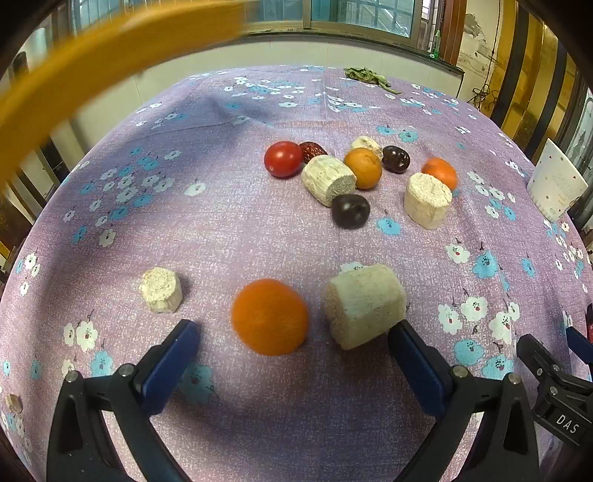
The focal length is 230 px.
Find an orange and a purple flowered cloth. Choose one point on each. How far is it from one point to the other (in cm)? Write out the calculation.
Orange: at (268, 313), depth ≈ 9.0 cm
Purple flowered cloth: at (176, 190), depth ≈ 17.3 cm
Gap in the image plane ≈ 12.1 cm
Depth gap = 17.3 − 9.0 = 8.3 cm
Distance = √(gap in the image plane² + depth gap²) = √(12.1² + 8.3²) = 14.7 cm
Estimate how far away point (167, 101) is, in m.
0.33
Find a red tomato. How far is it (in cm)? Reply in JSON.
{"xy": [282, 159], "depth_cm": 15.9}
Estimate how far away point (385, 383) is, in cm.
9.4
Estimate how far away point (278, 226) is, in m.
0.15
